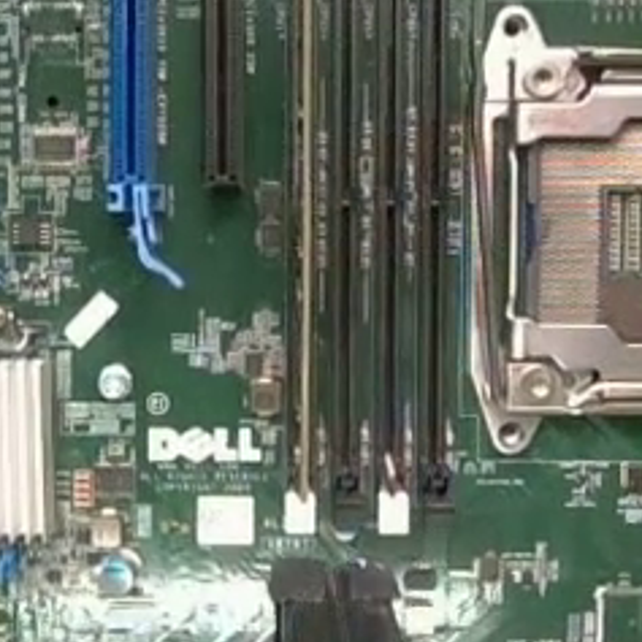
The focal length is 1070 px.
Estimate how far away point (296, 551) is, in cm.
25.3
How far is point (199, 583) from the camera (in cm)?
25.4
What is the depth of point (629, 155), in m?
0.245
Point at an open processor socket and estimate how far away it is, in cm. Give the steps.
Location: (627, 228)
Opposite edges: (636, 50), (636, 413)
Span in the image = 413 − 50 = 363 px
Physical span ≈ 8.3 cm
Depth = focal length × physical span ÷ span in the image = 1070 × 8.3 ÷ 363 = 24.5 cm
